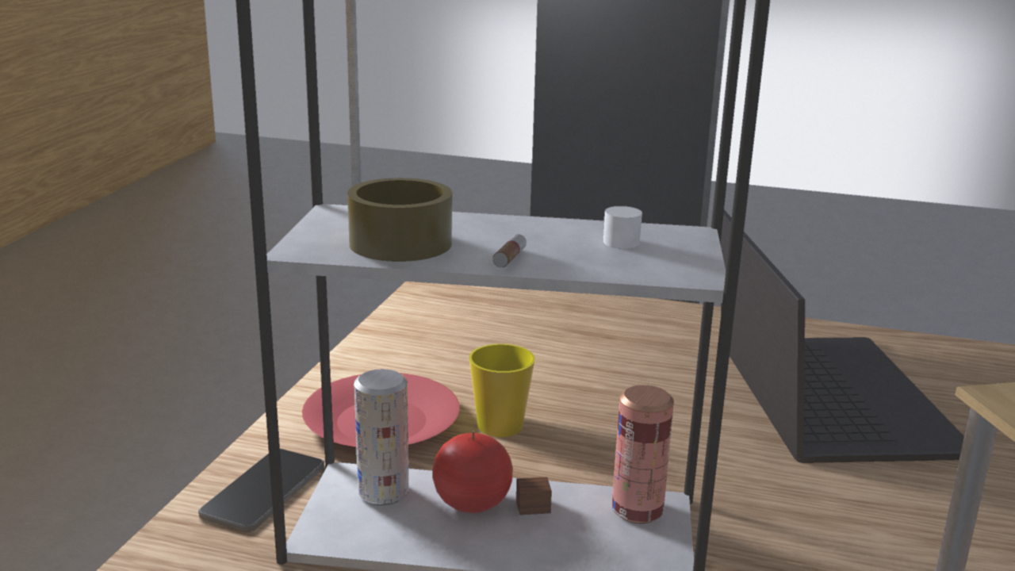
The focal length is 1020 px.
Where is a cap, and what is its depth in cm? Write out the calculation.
Position in the image: (622, 227)
Endpoints: (620, 248), (624, 206)
Size in the image = √((624 − 620)² + (248 − 206)²) = 42 px
Actual size ≈ 3.8 cm
Depth = focal length × actual size ÷ size in the image = 1020 × 3.8 ÷ 42 = 92.3 cm
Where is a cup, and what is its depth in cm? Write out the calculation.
Position in the image: (501, 387)
Endpoints: (473, 390), (529, 390)
Size in the image = 529 − 473 = 56 px
Actual size ≈ 6.4 cm
Depth = focal length × actual size ÷ size in the image = 1020 × 6.4 ÷ 56 = 116.6 cm
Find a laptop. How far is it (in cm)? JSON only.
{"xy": [838, 381], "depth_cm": 133.3}
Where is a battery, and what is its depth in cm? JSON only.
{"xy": [509, 251], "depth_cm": 86.4}
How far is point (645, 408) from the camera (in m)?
0.98
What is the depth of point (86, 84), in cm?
459.5
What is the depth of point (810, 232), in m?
4.57
